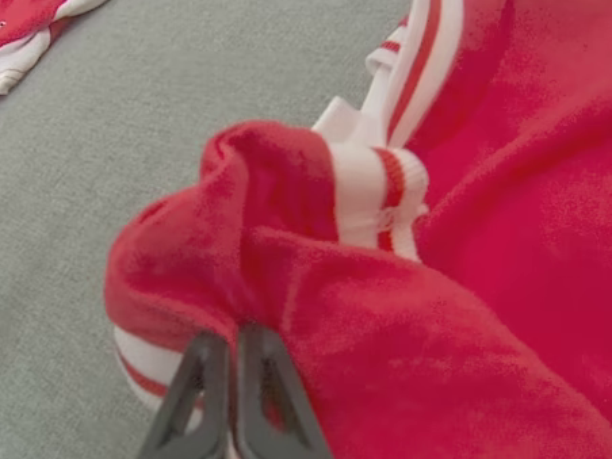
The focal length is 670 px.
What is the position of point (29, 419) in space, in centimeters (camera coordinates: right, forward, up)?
(-9.6, 21.7, -6.5)

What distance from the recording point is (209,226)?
0.377 ft

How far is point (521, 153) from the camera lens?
17.2 centimetres

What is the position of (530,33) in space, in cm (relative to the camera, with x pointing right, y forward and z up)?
(6.1, 19.7, 5.4)

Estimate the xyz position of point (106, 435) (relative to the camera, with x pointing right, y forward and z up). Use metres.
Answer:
(-0.062, 0.195, -0.063)

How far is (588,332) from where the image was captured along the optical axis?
0.153 m

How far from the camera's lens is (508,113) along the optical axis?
0.187m

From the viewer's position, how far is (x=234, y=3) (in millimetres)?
339

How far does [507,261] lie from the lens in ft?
0.548

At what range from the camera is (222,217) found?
0.380 ft

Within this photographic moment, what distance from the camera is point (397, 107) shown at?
170 mm

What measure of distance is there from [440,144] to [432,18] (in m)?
0.032

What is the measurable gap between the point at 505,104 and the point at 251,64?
0.429 ft

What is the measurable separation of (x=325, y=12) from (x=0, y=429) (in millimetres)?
210

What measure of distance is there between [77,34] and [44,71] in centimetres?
3.4

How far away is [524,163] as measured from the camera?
17.2cm
